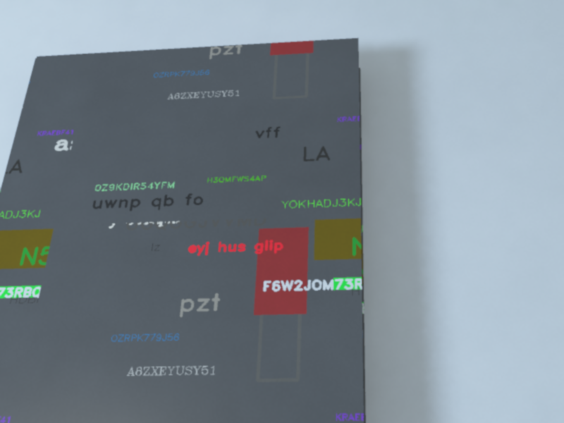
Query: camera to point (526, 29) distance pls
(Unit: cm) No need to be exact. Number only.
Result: 38
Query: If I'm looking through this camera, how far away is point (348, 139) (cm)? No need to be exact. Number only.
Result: 34
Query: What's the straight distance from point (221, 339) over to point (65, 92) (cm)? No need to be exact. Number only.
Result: 14
